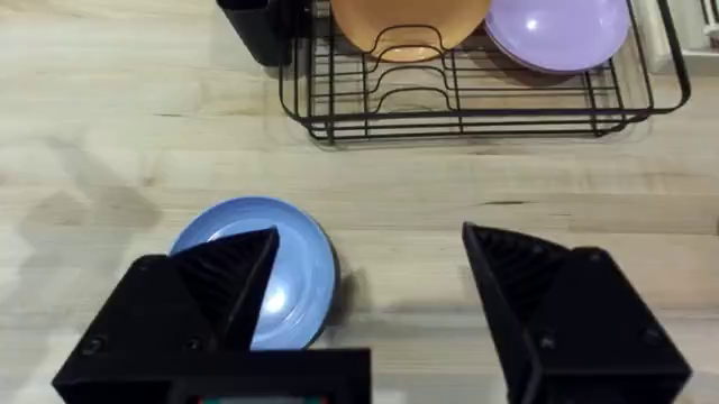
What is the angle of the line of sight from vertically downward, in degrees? 15 deg
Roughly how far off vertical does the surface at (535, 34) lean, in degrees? 88 deg
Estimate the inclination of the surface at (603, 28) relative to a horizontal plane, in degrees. 26 deg
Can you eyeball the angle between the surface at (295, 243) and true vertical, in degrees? 74 deg
